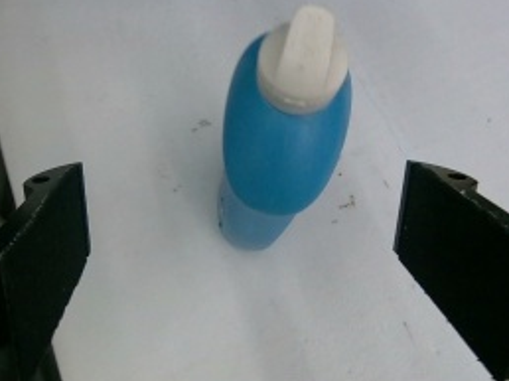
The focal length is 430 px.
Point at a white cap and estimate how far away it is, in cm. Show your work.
Pixel: (302, 56)
Edges: (302, 6), (302, 113)
Size in pixels = 113 - 6 = 107 px
True size: about 3.9 cm
Depth = focal length * true size / size in pixels = 430 * 3.9 / 107 = 15.7 cm
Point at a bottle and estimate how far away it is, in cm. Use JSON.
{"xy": [289, 99], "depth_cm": 15.6}
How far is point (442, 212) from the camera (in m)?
0.087
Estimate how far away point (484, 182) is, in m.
0.331
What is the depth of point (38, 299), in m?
0.076
